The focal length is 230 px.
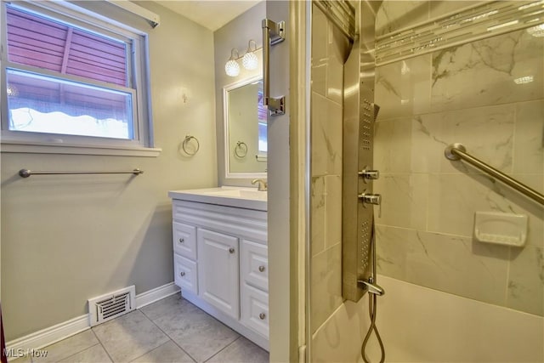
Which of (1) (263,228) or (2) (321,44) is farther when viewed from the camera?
(1) (263,228)

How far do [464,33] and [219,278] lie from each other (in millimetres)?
1749

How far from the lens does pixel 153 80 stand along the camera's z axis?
71.6 inches

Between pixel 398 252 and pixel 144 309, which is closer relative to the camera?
pixel 398 252

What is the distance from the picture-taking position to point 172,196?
176 centimetres

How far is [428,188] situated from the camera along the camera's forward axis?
1.08m

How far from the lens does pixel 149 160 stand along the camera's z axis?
5.97 ft

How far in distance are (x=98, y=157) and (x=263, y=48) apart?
1506 millimetres

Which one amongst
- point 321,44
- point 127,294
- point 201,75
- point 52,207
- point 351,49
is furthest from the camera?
point 201,75

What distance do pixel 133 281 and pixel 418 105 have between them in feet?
7.19

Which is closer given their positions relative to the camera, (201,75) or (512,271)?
(512,271)

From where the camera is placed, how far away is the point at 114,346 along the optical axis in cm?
137

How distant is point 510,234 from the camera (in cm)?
91

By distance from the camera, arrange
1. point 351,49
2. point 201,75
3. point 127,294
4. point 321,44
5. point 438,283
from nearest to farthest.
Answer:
point 321,44, point 351,49, point 438,283, point 127,294, point 201,75

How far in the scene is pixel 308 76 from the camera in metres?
0.68

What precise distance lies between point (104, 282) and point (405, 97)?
2209 millimetres

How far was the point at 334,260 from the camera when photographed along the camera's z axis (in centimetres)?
88

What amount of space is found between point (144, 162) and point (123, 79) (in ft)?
2.20

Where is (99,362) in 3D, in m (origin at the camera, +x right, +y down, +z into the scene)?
(-0.95, 0.99, 1.26)

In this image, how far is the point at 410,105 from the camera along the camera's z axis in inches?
43.6

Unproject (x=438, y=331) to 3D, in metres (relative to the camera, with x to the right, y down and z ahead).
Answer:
(0.78, 0.70, 1.07)

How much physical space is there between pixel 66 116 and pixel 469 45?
226cm

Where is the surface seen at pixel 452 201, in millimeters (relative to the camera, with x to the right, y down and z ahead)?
(809, 88, 1026)
